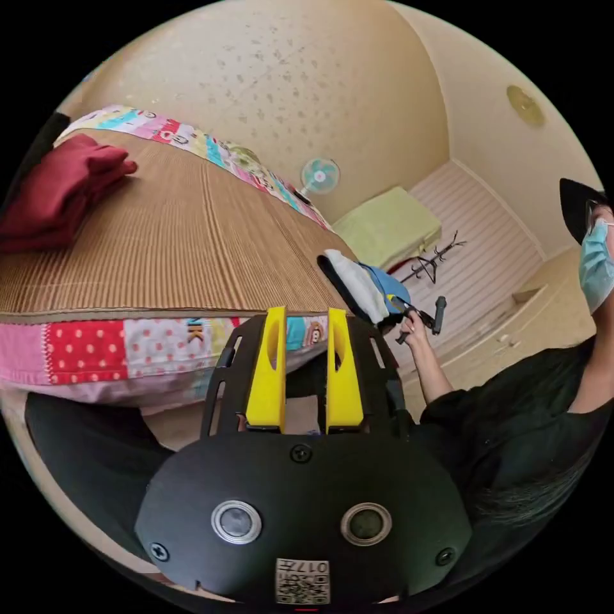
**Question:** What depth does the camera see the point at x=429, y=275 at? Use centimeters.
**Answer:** 202.1 centimeters, roughly.

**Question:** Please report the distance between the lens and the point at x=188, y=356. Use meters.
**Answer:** That's 0.190 meters.

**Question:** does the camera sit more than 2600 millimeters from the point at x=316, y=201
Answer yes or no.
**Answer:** No

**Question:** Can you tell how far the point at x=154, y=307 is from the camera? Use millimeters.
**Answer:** Around 163 millimeters.

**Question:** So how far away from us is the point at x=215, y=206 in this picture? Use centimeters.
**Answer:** It's about 39.4 centimeters away.

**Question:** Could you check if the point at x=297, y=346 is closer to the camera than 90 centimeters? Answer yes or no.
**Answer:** Yes

